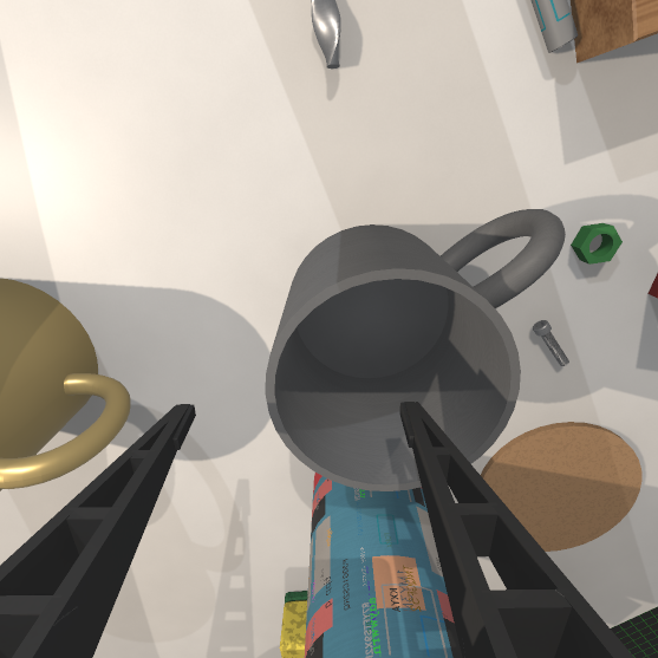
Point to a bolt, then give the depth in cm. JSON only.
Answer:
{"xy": [551, 341], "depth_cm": 21.1}

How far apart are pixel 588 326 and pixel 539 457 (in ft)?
0.260

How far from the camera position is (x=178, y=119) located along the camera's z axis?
179 mm

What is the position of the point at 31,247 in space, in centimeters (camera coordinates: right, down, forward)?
(-14.0, -3.8, 20.0)

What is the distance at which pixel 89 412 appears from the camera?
0.769ft

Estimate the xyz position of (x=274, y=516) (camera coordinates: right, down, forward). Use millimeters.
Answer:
(-34, 116, 263)

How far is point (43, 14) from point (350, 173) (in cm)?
13.3

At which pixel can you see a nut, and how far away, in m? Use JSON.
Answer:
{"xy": [605, 247], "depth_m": 0.195}

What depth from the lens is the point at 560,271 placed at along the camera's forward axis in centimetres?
20.3

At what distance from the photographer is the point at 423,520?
0.192 meters

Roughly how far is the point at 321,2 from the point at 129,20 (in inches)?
2.98

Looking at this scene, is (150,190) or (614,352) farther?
(614,352)

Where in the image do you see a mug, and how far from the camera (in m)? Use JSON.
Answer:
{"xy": [399, 346], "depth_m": 0.214}

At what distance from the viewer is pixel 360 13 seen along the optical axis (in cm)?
16.5

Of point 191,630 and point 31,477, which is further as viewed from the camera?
point 191,630

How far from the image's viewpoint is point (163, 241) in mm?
199

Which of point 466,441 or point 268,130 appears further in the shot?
point 268,130

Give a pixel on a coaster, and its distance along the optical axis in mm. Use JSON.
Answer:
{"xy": [566, 482], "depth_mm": 247}

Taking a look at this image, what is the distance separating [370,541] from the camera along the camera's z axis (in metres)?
0.175

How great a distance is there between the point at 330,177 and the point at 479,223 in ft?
0.233

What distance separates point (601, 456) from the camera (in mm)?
239
